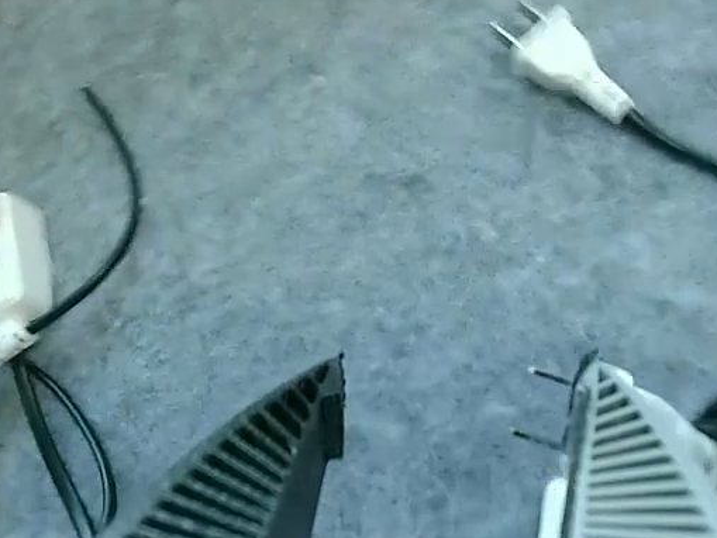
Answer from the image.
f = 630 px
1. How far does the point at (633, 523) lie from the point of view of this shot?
about 0.082 meters
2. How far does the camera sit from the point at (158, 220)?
about 0.250 meters
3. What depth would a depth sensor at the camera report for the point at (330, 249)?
about 0.223 meters
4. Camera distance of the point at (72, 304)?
about 0.241 meters
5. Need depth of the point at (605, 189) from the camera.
about 0.199 meters
